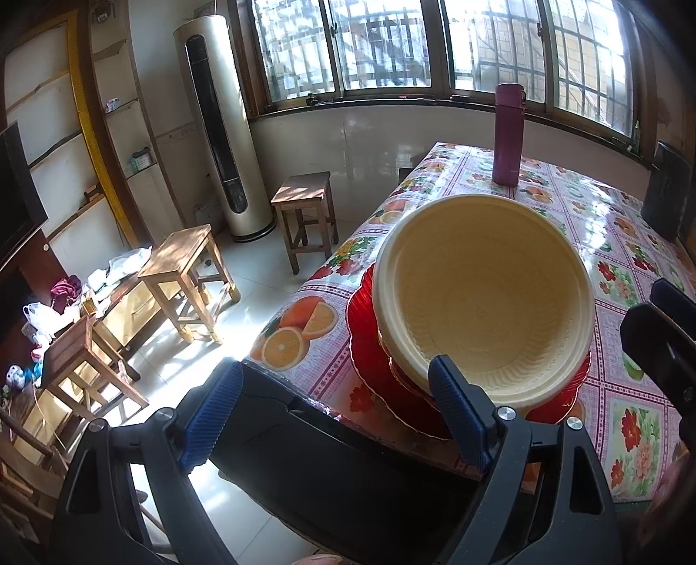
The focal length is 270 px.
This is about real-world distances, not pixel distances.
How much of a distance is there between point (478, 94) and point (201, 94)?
64.77 inches

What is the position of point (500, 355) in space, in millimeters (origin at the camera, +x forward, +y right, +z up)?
(149, 110, -47)

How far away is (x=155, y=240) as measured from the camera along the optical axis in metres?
1.547

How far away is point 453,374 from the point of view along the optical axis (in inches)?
3.63

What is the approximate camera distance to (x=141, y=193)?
1347mm

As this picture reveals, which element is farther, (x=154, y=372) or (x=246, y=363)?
(x=154, y=372)

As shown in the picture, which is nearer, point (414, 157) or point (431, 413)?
point (431, 413)

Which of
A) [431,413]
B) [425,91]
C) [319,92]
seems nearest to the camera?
[431,413]

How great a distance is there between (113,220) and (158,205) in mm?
344

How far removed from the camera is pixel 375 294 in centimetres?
14.3

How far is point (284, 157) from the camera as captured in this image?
70.74 inches

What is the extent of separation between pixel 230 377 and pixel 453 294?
150 mm

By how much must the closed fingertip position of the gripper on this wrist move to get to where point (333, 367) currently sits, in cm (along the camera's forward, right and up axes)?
(8.1, -0.1, -3.2)

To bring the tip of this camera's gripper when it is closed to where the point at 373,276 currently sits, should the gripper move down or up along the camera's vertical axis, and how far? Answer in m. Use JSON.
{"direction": "up", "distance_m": 0.040}

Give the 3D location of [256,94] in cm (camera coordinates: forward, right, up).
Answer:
(156.3, -58.0, 141.1)

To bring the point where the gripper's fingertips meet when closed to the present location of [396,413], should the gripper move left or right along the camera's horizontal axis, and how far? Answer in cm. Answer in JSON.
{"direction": "right", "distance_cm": 3.5}

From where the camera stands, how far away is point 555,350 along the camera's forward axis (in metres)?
0.122

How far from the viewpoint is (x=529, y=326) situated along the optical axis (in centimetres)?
15.0

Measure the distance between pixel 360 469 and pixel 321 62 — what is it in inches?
76.87

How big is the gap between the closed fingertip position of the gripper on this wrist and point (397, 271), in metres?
0.062

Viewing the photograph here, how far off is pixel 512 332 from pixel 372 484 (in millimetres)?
140

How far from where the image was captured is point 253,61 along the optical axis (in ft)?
4.626

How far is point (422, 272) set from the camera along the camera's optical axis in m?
0.173

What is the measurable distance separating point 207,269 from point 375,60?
177.1 cm

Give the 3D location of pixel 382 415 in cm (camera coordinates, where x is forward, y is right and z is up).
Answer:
(17.8, 3.5, -9.6)

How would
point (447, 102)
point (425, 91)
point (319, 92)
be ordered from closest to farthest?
point (447, 102), point (425, 91), point (319, 92)
